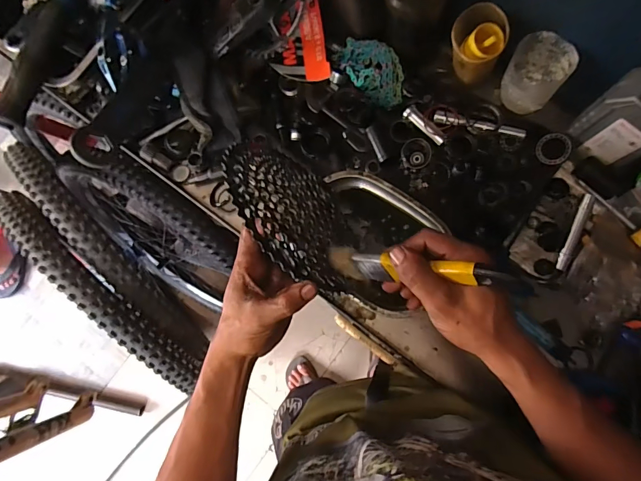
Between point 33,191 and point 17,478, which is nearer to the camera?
point 33,191

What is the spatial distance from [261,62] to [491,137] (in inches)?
14.14

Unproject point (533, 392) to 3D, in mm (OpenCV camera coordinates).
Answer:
(172, 122, 305)

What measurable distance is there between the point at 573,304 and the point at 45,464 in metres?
1.755

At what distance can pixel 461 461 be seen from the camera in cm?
31.5

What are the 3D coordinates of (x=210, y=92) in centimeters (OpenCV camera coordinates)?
(-15.3, -21.0, 57.0)

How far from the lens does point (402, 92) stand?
1.832ft

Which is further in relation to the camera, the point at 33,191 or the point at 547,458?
the point at 33,191

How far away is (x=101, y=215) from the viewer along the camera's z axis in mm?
1167

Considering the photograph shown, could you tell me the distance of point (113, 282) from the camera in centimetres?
82.6

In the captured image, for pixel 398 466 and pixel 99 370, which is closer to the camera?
pixel 398 466

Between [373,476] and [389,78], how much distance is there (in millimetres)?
488

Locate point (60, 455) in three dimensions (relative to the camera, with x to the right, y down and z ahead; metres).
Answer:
(-0.910, 0.757, 1.462)

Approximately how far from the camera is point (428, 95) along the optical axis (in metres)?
0.542

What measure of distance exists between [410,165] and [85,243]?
651 millimetres

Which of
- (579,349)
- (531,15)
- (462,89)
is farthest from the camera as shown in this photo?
(462,89)

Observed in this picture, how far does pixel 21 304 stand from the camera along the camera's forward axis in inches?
62.08

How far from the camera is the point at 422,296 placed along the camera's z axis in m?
0.318

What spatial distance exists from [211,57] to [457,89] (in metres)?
0.353

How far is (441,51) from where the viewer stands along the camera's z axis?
564 mm

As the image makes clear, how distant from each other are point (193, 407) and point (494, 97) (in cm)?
54.4

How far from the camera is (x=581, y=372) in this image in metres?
0.485

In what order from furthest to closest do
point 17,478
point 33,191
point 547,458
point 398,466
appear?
point 17,478 > point 33,191 > point 547,458 > point 398,466
